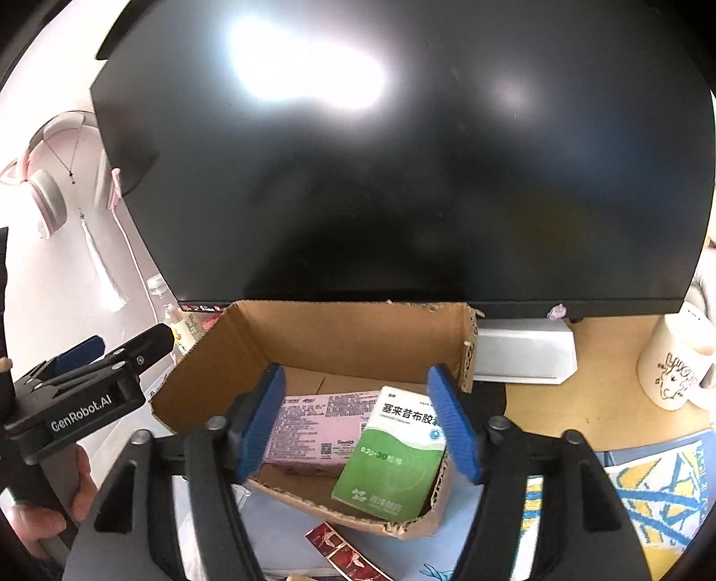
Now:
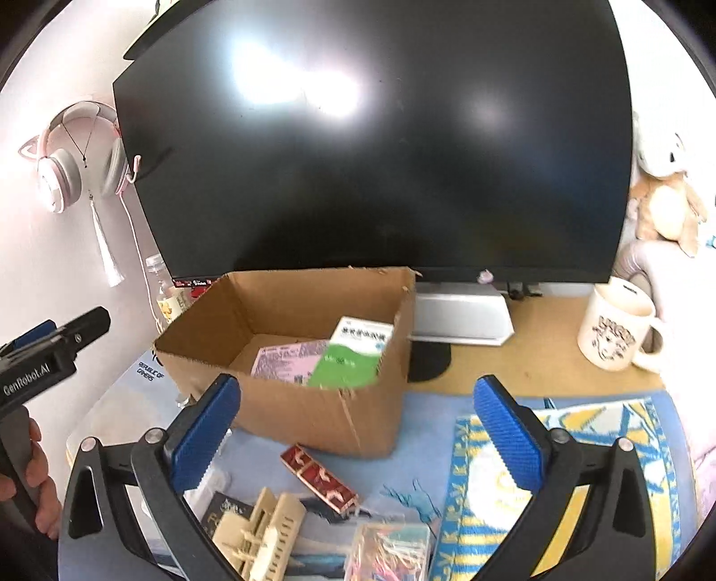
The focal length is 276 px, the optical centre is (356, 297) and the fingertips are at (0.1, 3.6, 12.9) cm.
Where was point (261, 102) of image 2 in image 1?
[258, 90]
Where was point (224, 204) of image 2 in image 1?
[224, 219]
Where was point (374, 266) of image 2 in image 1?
[420, 301]
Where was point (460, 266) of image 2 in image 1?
[522, 300]
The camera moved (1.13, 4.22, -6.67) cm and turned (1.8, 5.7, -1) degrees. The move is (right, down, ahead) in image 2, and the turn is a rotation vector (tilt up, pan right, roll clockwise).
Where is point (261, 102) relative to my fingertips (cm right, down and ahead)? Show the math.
Match in image 1: (258, 90)
Lens distortion: too large to triangulate
Depth by eye ≈ 20.2 cm
Right of the camera ≈ -9.1 cm
Down from the camera ≈ -18.5 cm
Offset = (right, down, depth) - fingertips = (-9.1, -18.5, 20.2) - (0.1, 3.6, 12.9) = (-9.2, -22.1, 7.3) cm
Between the fingers? no
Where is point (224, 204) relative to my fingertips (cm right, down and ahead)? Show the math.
Match in image 1: (224, 219)
Lens distortion: too large to triangulate
Depth by eye ≈ 27.7 cm
Right of the camera ≈ -15.2 cm
Down from the camera ≈ -10.6 cm
Offset = (right, down, depth) - fingertips = (-15.2, -10.6, 27.7) - (0.1, 3.6, 12.9) = (-15.3, -14.2, 14.8) cm
Between the fingers? no
